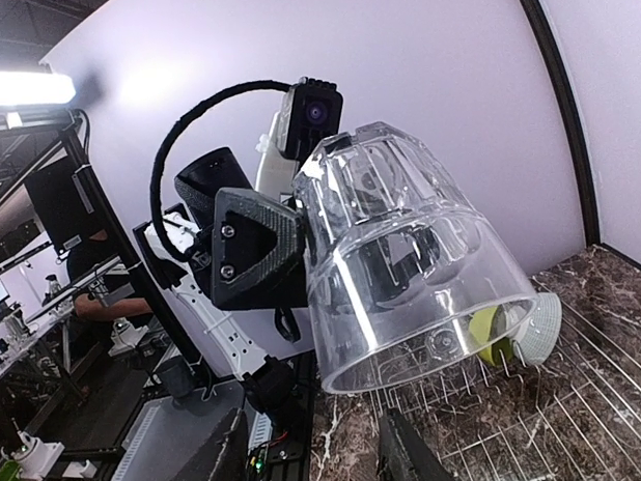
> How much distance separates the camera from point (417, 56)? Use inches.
23 inches
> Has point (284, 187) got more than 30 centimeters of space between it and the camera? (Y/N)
N
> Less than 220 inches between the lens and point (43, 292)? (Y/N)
Y
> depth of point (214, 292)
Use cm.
19 centimeters
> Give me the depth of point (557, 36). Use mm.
527 millimeters
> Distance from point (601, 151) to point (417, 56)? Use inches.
17 inches
